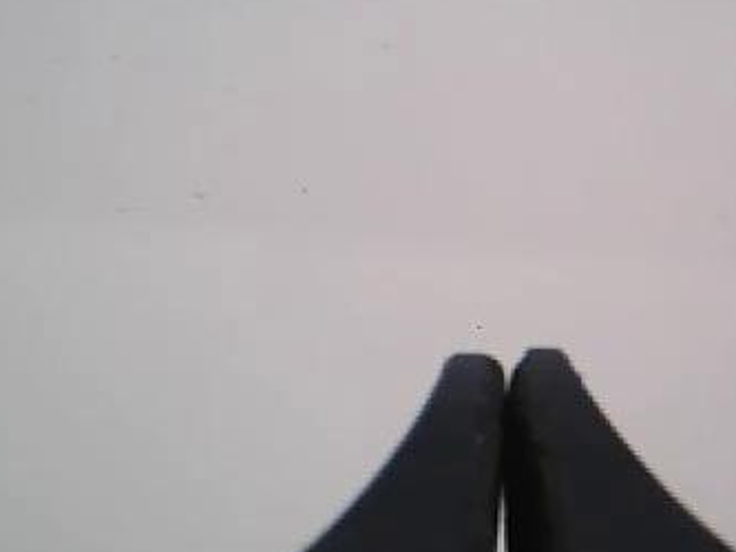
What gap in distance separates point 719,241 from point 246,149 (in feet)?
0.683

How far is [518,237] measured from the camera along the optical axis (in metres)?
0.434

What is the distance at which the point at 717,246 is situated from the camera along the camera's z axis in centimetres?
42.5

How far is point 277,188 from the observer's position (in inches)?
18.22

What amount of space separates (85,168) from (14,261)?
6.3 centimetres

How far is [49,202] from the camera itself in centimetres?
45.9

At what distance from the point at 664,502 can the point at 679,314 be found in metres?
0.324

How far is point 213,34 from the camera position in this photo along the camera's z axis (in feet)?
1.882

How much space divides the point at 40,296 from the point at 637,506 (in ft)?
1.171

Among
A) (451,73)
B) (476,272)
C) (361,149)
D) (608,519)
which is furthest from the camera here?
(451,73)

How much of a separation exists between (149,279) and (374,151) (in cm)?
11.9

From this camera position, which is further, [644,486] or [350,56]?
[350,56]

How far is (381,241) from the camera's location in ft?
1.422

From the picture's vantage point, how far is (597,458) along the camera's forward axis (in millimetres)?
91

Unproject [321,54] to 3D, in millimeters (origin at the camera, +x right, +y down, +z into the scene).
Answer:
(-24, -114, 556)

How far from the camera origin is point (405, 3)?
1.973 feet

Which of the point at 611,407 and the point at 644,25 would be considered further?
the point at 644,25

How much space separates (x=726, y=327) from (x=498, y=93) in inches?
7.25

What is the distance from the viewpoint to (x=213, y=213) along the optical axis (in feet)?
1.476

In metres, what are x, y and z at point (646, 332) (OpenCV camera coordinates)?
(0.101, 0.021, 0.389)

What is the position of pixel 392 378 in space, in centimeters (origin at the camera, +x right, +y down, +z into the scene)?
(0.9, 3.5, 37.5)

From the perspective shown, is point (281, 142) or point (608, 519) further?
point (281, 142)

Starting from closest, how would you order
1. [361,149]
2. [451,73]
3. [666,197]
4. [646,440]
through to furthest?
[646,440] < [666,197] < [361,149] < [451,73]
